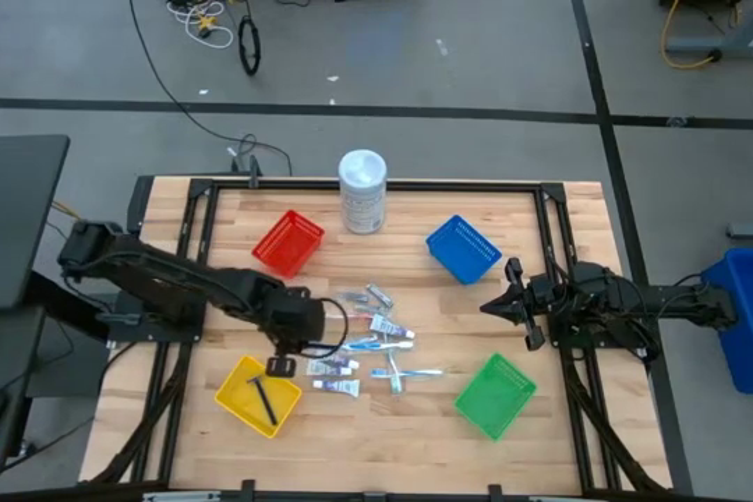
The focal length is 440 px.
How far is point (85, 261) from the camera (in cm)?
67.3
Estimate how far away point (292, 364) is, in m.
0.812
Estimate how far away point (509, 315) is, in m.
0.880
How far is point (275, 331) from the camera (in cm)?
79.6
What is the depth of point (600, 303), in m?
0.824
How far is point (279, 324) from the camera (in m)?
0.743
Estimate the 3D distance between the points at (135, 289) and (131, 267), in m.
0.166
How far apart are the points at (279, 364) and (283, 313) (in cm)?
13.3
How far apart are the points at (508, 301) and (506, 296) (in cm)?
2.1
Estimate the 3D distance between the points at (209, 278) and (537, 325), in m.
0.584
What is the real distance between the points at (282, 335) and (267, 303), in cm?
10.9
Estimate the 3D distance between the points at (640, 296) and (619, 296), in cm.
4.3
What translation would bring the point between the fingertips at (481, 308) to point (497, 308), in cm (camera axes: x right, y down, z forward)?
2.7, -0.2, -1.3
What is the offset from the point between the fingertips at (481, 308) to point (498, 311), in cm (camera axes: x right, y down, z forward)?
3.0, 0.4, -1.2
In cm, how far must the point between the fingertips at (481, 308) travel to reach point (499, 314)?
3.7
